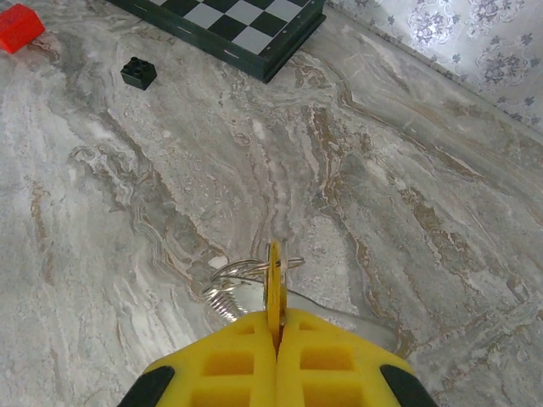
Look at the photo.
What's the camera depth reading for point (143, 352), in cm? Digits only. 30
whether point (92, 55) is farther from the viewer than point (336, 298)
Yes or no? yes
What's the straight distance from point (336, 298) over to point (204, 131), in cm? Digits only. 25
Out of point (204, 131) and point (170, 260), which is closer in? point (170, 260)
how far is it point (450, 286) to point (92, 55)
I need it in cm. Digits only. 54
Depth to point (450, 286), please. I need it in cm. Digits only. 35
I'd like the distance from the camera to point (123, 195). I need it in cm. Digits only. 37
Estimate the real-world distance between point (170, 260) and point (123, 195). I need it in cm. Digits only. 10
